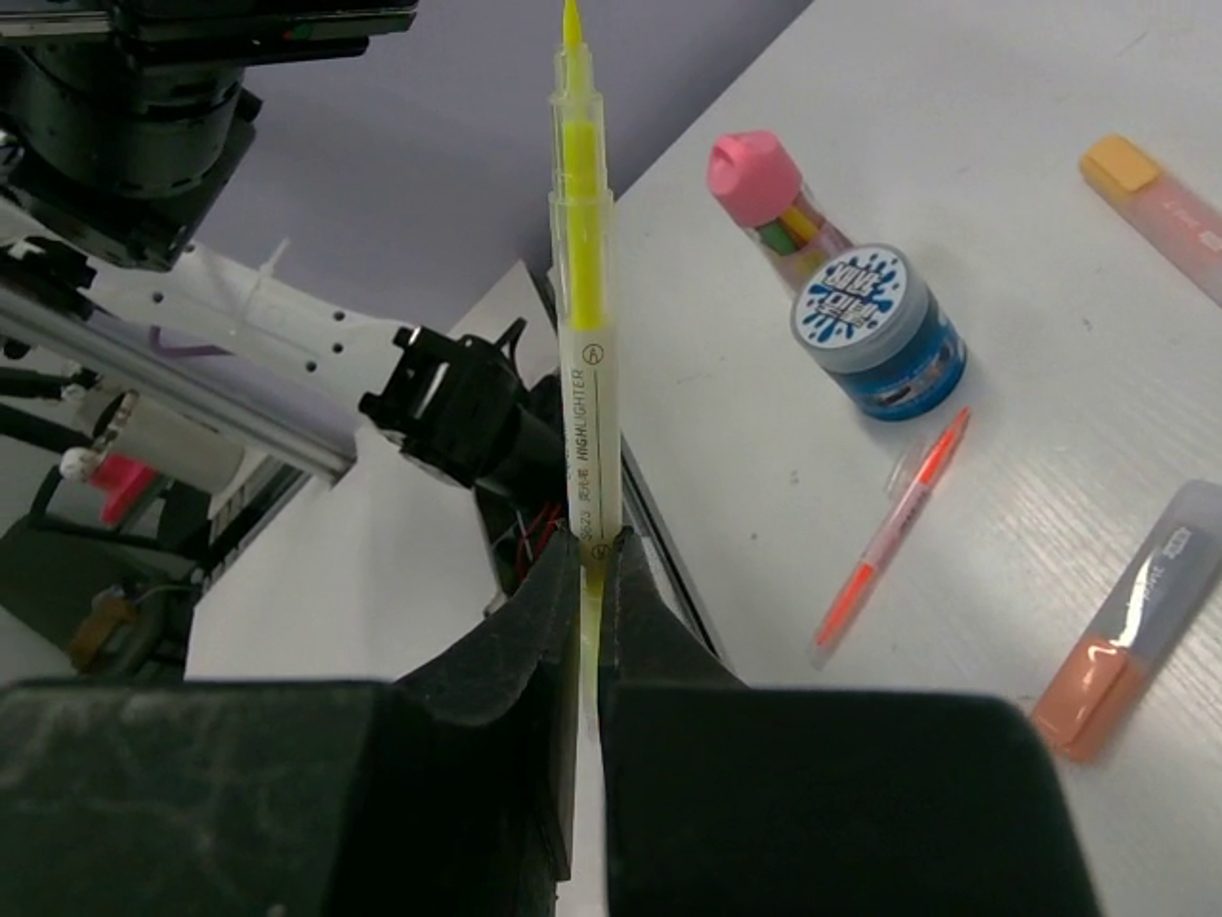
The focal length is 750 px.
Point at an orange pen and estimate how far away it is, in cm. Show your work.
Location: (888, 535)
Endpoints: (811, 663), (967, 409)
Size in the image = sqrt((967 - 811)**2 + (663 - 409)**2) = 298 px
Actual size ~ 14.6 cm
Depth = focal length * actual size / size in the image = 750 * 14.6 / 298 = 36.7 cm
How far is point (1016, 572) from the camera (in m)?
0.32
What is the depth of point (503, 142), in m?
0.68
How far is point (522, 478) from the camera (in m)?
0.51
